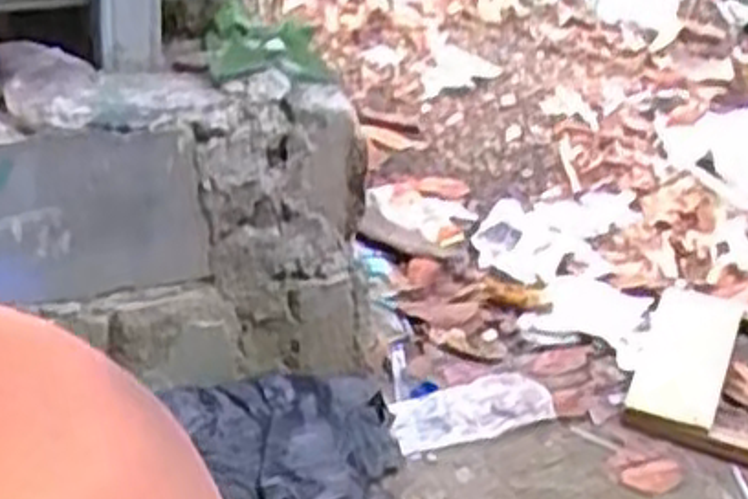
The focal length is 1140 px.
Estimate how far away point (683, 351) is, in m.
1.595
